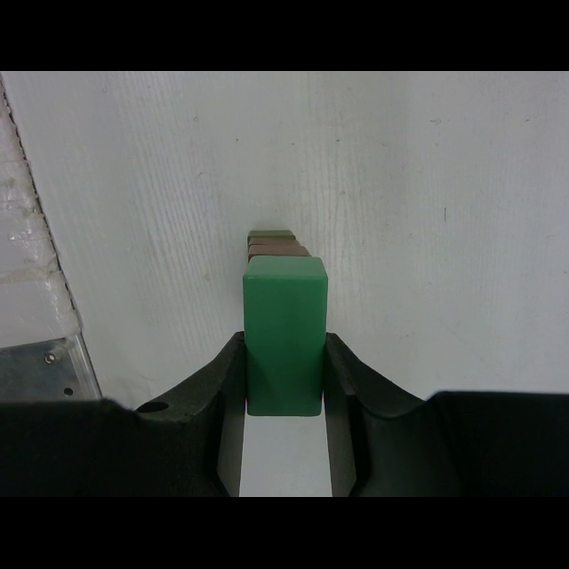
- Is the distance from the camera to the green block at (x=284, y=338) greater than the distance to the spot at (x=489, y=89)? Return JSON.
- {"result": false}
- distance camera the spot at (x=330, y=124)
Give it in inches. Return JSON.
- {"result_in": 8.9}
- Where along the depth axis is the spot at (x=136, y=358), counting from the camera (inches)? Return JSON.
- {"result_in": 10.1}
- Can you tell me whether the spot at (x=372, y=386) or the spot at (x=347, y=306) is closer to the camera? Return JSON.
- {"result": "spot at (x=372, y=386)"}
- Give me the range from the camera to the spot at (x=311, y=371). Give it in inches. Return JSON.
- {"result_in": 5.1}
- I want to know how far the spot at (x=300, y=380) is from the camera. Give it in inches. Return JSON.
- {"result_in": 5.1}
